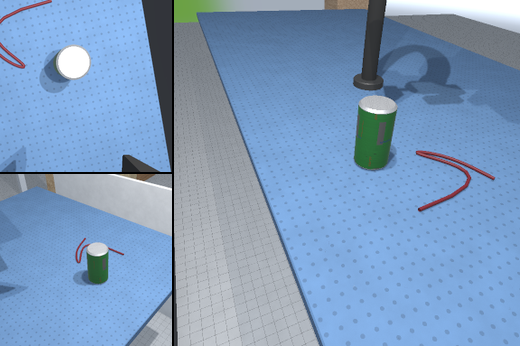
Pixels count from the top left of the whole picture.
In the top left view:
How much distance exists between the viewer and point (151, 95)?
57.1 cm

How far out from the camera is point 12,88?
1.648 feet

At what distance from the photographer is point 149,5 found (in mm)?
1106

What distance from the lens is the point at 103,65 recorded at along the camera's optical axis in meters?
0.540

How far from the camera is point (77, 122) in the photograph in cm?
54.1

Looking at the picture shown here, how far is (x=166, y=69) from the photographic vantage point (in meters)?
1.097

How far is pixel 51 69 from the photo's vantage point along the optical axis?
1.694 feet

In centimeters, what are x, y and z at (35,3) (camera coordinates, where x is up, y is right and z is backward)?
(19.2, -11.7, -49.4)

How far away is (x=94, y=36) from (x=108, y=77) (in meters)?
0.105

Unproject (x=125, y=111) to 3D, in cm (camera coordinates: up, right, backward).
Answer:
(-6.4, 9.7, -56.2)

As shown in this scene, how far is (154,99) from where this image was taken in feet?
1.884

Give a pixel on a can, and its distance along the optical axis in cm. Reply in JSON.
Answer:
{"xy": [72, 62], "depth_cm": 40.2}
